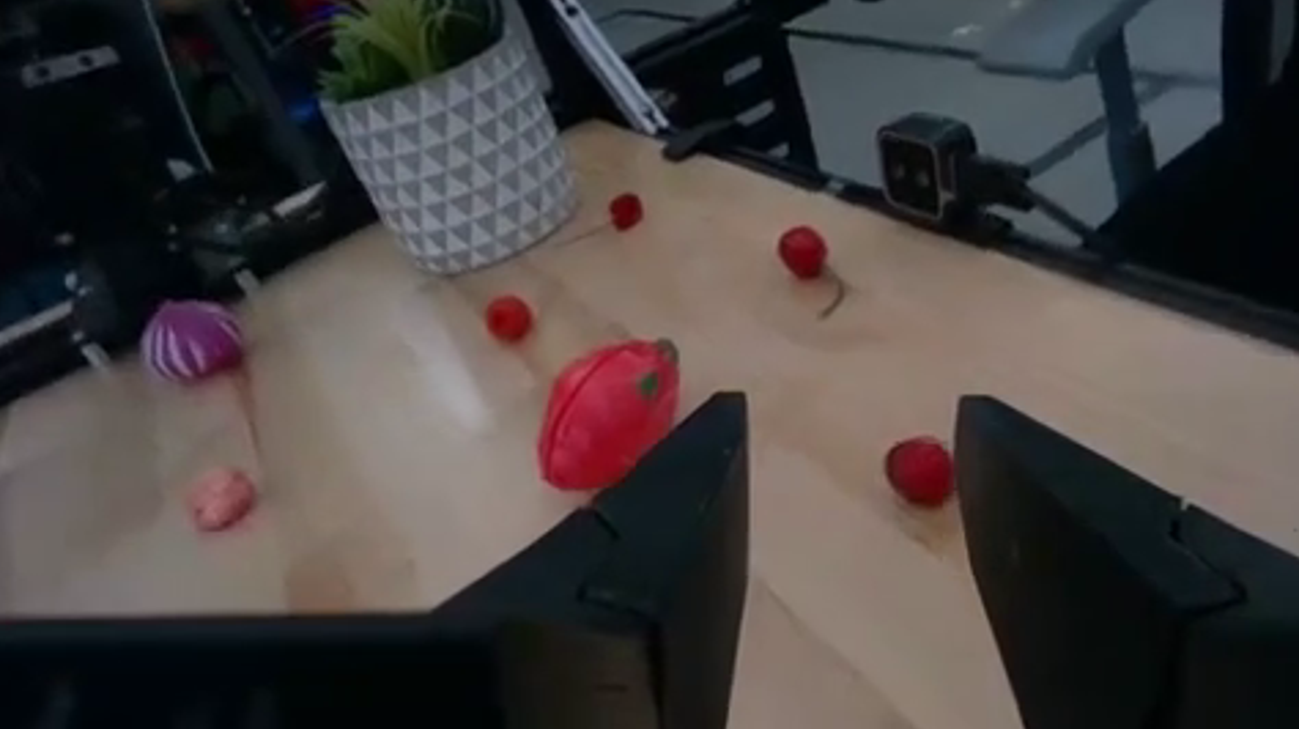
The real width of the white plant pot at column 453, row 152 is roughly 12.6 cm.
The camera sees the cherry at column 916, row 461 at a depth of 30.9 cm.
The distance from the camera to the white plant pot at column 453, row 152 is 54.8 cm.
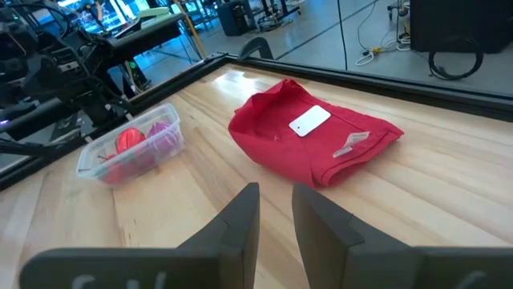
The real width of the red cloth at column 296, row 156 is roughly 16.2 cm.
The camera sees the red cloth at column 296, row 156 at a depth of 29.0 cm.
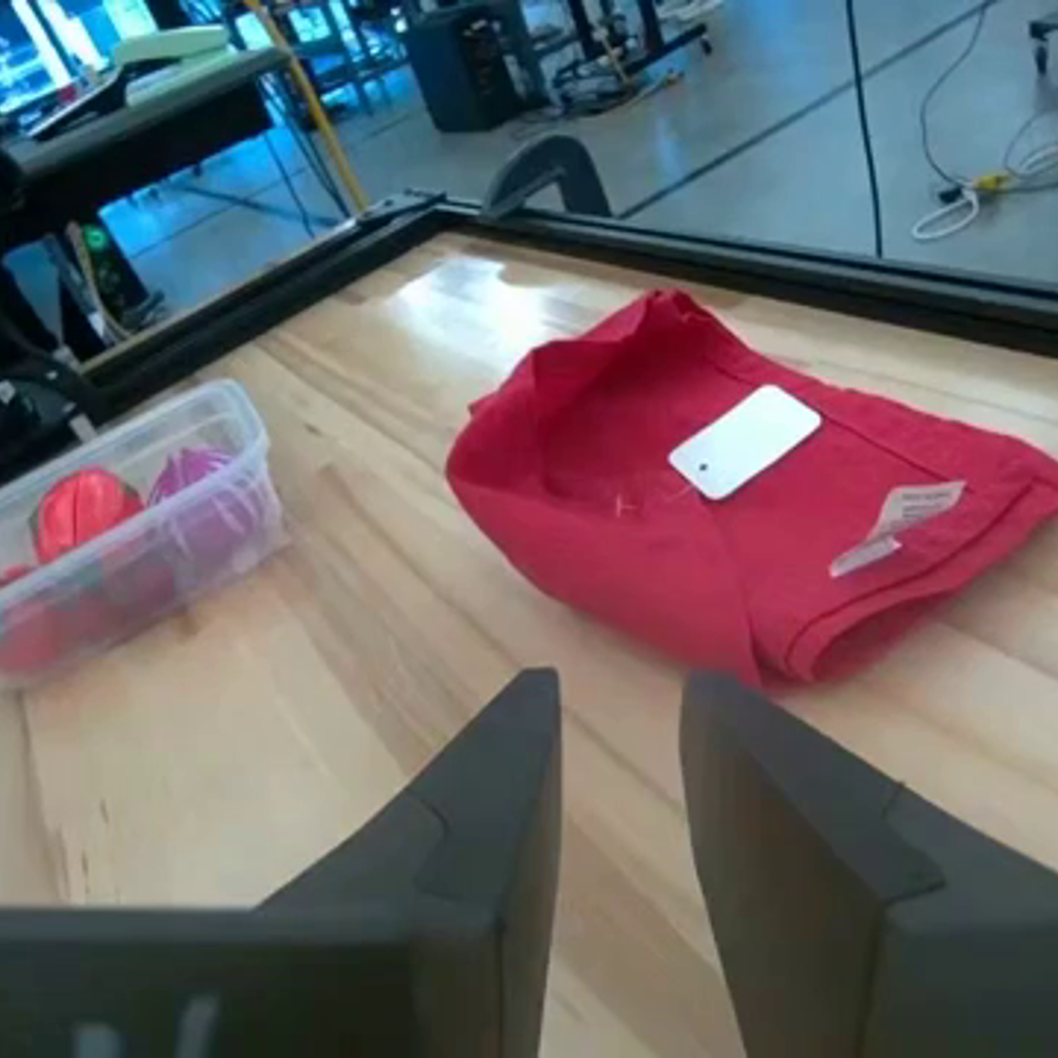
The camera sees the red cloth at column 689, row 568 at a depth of 29.1 cm.
